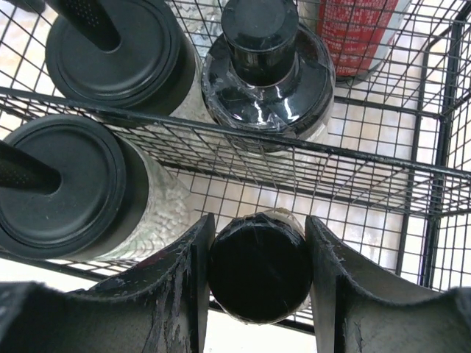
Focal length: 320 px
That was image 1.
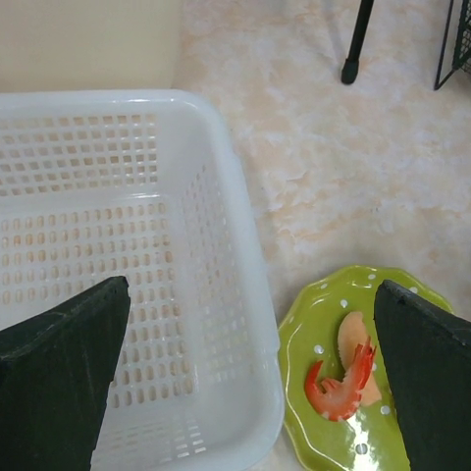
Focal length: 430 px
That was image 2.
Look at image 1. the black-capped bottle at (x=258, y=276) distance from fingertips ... 1.5 inches
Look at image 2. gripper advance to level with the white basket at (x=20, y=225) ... 6.3 inches
